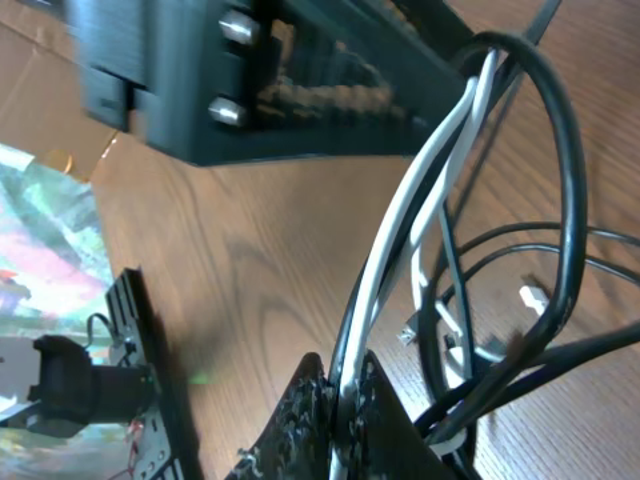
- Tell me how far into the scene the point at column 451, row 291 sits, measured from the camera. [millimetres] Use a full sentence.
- In this image, the depth of the point at column 451, row 291 is roughly 340 mm.
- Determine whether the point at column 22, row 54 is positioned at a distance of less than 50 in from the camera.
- yes
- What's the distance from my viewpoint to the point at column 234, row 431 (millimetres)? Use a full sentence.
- The point at column 234, row 431 has a depth from the camera of 448 mm.
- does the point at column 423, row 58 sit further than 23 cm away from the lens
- no
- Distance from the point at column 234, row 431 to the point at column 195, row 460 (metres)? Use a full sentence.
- The distance separating the point at column 195, row 460 and the point at column 234, row 431 is roughly 0.066 m.
